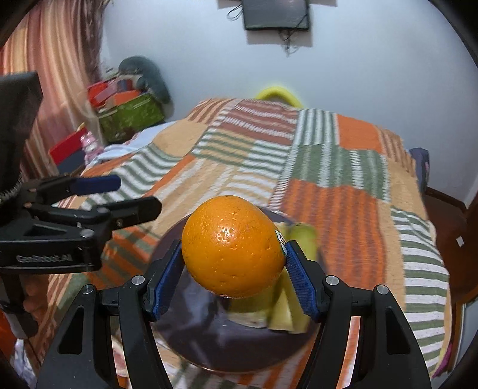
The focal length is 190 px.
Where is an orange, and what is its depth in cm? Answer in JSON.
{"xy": [233, 250], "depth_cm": 8.9}
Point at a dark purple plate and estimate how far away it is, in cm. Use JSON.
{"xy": [194, 327], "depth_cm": 14.7}
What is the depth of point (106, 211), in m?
0.088
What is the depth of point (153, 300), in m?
0.062
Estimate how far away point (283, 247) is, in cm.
10.5
